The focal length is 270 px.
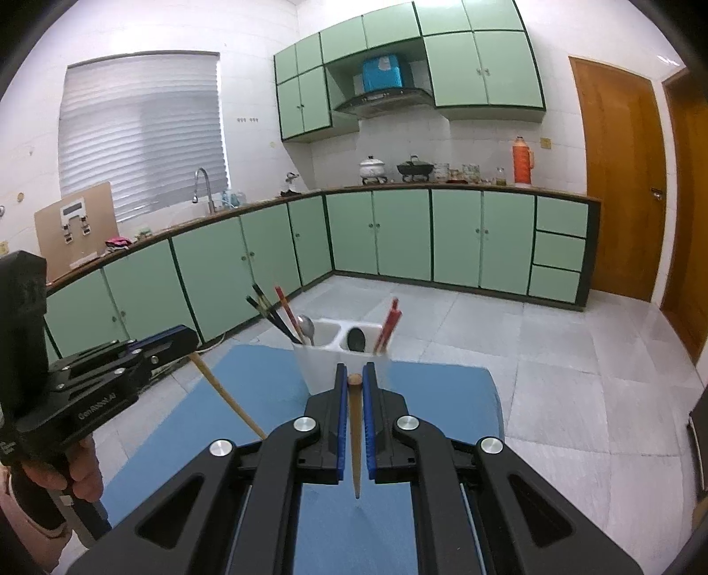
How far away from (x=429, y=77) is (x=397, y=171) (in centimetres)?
101.5

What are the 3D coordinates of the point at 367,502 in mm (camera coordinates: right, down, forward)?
(17, 249, 269)

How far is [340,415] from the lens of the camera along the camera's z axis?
8.8 cm

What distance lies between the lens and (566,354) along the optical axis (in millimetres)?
1105

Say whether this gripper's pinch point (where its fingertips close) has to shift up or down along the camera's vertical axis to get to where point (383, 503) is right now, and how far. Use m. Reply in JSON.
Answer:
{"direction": "down", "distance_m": 0.212}

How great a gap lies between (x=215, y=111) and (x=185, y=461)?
96.59 inches

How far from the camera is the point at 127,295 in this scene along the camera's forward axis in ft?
3.443

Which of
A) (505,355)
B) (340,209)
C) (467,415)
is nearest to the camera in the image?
(467,415)

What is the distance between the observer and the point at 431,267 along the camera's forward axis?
198.6 centimetres

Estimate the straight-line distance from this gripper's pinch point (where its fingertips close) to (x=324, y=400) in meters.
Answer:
0.036

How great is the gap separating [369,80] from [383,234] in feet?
4.561

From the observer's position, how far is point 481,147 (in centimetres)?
180.9

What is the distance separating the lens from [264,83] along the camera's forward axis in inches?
75.98

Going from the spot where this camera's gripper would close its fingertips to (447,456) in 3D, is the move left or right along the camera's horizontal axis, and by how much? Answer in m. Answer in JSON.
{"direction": "right", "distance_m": 0.024}

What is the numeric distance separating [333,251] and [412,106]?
1.518 m

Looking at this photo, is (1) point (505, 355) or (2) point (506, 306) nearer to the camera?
(1) point (505, 355)

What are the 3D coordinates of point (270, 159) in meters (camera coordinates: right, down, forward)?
(-0.803, -1.360, 2.261)

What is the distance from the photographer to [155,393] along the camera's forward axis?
1.146 meters

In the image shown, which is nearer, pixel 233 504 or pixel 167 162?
pixel 233 504

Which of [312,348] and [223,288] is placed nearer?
[312,348]

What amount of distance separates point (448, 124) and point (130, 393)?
2.526 m

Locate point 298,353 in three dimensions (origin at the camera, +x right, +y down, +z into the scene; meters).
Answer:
(-0.086, 0.080, 0.408)

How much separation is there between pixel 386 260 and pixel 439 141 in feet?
3.855

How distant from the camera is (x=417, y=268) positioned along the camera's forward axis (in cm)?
205.6

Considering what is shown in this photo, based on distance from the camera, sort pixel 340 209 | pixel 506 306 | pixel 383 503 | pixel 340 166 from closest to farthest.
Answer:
pixel 383 503 < pixel 506 306 < pixel 340 209 < pixel 340 166

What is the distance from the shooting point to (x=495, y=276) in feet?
5.639

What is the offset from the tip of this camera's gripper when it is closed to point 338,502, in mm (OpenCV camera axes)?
(-20, 215, 143)
